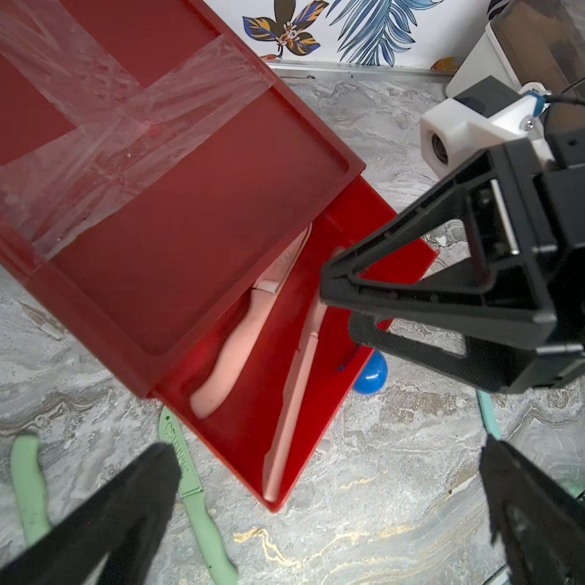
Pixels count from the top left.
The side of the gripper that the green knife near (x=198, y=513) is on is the left.
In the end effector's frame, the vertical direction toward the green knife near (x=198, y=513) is down.
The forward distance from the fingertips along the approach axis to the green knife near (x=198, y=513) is 12.1 cm.
